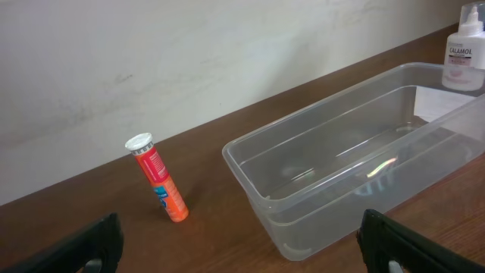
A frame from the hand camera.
Input: Annotating this image, I draw a line starting at the bottle at <464, 79> and ending at the gripper. Does it head left or right?
Output: Left.
Input: Assuming grippers parked at each side edge of the image and the closer one picks things up, will the left gripper pick up the container at <351, 155>?
Output: No.
Input: Would the bottle at <464, 79> be left of centre in a horizontally flipped copy of this image?
Output: Yes.
Input: Where should a robot be, left or right of the container at <351, 155>, to push it away from the side edge of the picture it's nearest?
Output: Right.
